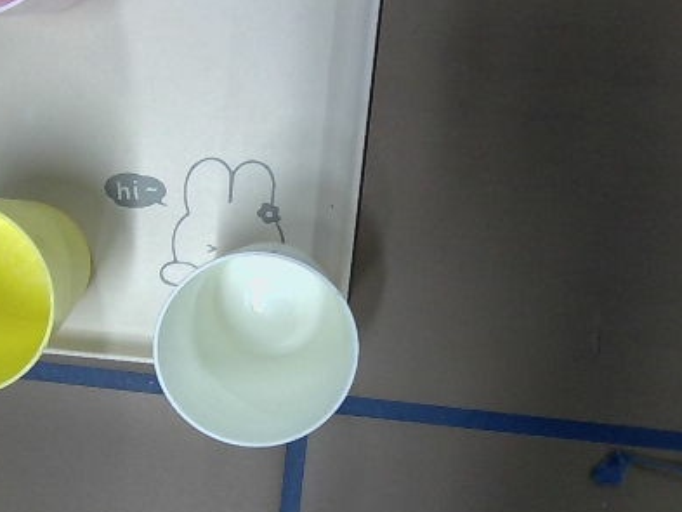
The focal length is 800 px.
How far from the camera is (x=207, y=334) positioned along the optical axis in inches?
14.53

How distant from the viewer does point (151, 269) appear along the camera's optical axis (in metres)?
0.381

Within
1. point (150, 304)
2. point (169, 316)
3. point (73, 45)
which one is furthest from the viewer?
point (150, 304)

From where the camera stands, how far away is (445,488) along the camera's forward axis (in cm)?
40.5

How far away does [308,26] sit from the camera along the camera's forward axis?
36.1cm

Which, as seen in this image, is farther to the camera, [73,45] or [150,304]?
[150,304]

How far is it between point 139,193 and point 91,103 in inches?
1.83

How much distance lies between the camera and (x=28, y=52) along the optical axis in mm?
361

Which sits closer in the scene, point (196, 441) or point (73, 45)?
point (73, 45)

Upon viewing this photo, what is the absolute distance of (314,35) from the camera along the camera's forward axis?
14.25 inches

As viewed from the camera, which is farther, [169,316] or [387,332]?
[387,332]

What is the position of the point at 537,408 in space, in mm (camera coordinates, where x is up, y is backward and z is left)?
(-75, -399, -96)

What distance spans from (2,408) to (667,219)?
333 millimetres

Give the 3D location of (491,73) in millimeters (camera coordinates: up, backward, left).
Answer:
(83, -369, -69)

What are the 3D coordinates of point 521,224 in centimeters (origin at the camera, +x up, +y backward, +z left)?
(1.5, -38.2, -8.5)

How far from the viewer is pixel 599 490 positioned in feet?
1.335

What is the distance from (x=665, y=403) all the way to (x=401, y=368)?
0.427ft

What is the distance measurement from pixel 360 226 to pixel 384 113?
0.176ft

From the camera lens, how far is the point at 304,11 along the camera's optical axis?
1.180 ft

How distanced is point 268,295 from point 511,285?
0.116 metres

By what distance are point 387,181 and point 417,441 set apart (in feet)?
0.426

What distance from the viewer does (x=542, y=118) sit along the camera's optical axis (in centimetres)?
37.3

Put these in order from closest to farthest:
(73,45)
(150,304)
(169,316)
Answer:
(169,316), (73,45), (150,304)
